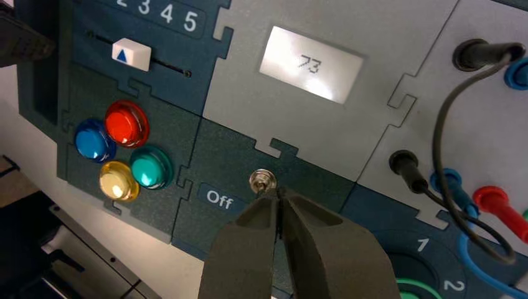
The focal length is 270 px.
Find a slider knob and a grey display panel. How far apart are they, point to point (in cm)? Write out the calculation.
Slider knob: at (131, 55), depth ≈ 14.6 cm
Grey display panel: at (311, 63), depth ≈ 13.7 cm
Gap in the image plane ≈ 9.8 cm
Depth gap = 14.6 - 13.7 = 0.9 cm
Total distance = sqrt(gap in the image plane^2 + depth gap^2) = sqrt(9.8^2 + 0.9^2) = 9.8 cm
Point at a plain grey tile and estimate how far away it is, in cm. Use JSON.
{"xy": [243, 93], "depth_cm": 15.2}
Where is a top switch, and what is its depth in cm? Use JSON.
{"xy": [263, 180], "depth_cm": 16.3}
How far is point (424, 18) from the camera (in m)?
0.118
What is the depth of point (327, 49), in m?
0.133
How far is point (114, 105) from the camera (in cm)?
17.5
